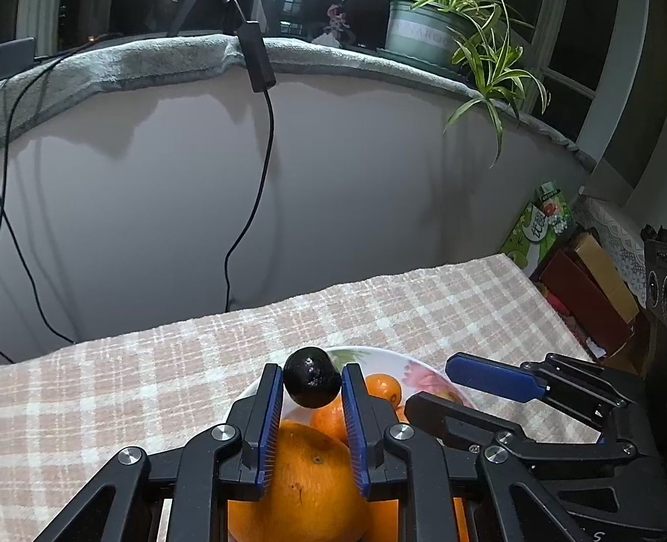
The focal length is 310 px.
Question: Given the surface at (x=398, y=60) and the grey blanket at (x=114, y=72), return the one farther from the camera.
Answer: surface at (x=398, y=60)

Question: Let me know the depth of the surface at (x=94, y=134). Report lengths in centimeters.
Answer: 20.2

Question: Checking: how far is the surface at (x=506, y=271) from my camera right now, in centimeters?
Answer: 37.6

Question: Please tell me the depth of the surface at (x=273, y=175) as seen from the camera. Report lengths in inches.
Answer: 13.4

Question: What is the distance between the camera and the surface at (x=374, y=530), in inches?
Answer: 4.1

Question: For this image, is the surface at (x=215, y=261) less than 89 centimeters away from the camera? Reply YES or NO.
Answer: YES

